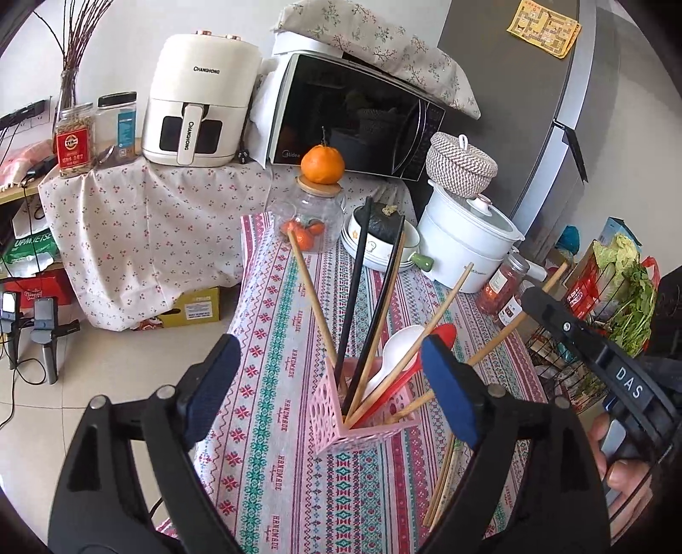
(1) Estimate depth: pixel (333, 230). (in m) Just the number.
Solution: 0.547
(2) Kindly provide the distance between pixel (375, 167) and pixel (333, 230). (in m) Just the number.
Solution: 0.228
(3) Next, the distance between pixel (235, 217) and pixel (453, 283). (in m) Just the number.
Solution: 0.508
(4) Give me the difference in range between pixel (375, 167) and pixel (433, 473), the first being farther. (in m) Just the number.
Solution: 0.407
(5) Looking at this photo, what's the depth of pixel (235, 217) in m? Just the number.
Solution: 0.575
